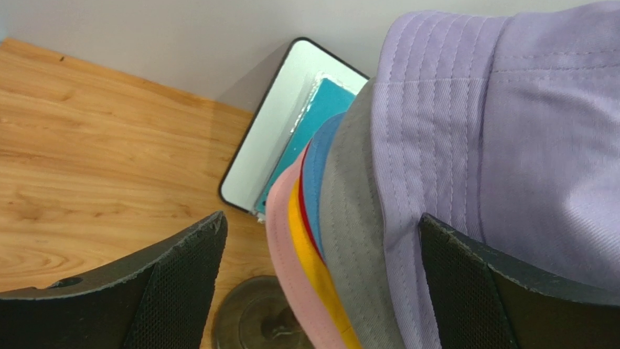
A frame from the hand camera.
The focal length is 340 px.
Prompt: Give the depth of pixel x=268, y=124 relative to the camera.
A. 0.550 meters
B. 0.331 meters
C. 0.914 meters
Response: A

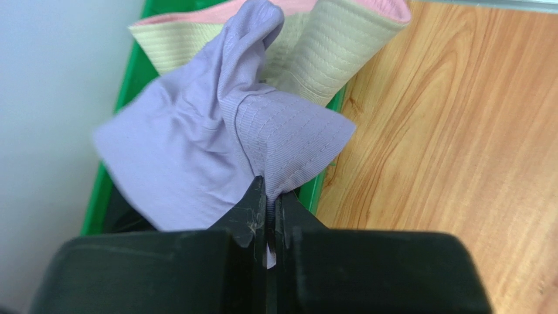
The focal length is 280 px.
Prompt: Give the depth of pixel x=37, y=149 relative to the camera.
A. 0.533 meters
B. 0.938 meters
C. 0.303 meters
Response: C

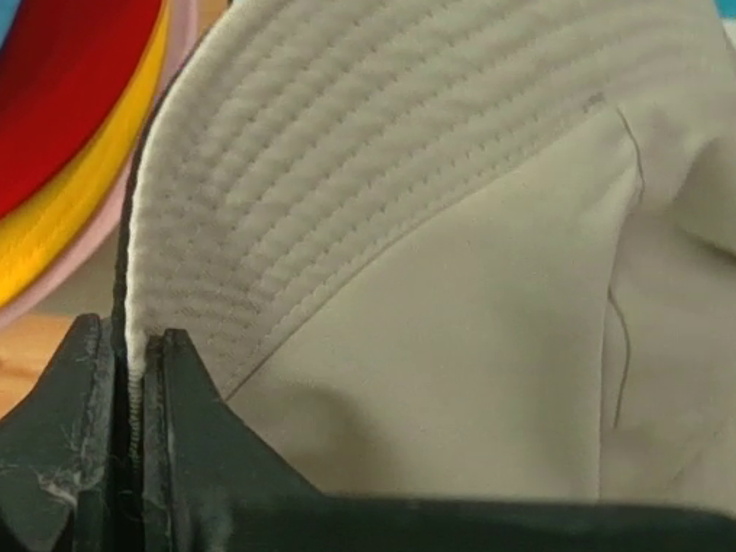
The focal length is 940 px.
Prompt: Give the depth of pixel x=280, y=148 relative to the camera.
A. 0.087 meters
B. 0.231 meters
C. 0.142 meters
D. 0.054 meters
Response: C

